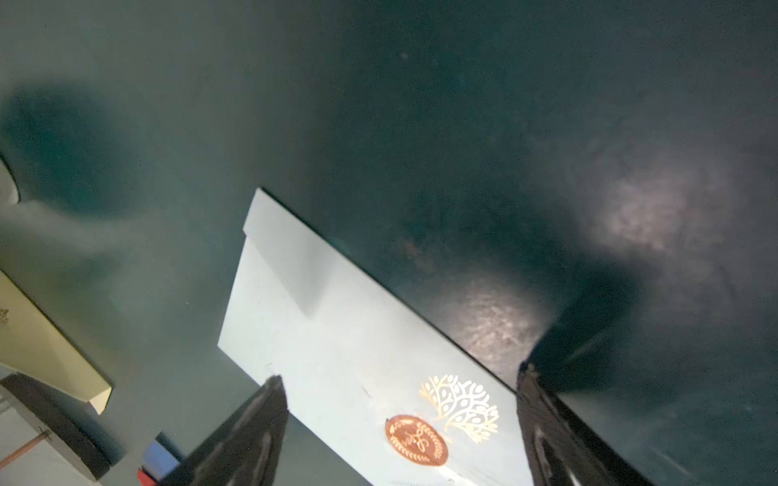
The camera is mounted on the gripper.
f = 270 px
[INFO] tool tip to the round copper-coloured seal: 4.4 cm
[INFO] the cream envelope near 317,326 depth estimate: 12.3 cm
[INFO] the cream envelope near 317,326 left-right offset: left 3.6 cm
